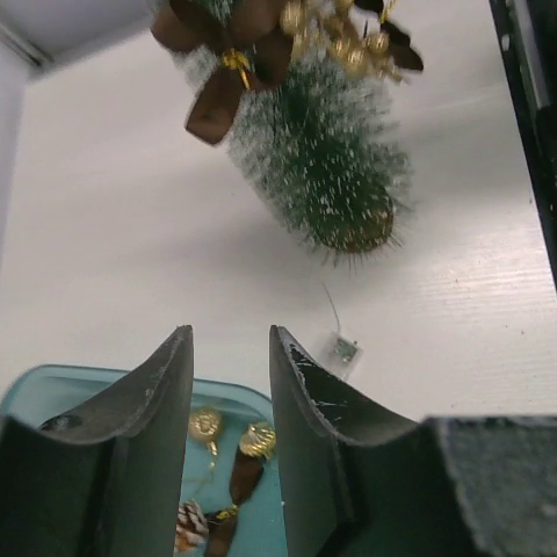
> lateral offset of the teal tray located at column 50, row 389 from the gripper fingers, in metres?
Left by 0.211 m.
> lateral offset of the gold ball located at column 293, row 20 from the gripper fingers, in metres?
Right by 0.031 m.
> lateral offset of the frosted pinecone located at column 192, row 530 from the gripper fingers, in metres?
Left by 0.039 m.
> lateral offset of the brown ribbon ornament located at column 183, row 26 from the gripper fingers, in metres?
Left by 0.022 m.
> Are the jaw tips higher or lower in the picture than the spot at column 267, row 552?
Higher.
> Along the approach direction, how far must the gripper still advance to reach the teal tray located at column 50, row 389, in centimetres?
15.4 cm.
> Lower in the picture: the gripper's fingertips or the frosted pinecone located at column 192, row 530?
The frosted pinecone located at column 192, row 530.
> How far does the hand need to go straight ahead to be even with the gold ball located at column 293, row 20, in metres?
0.165 m.
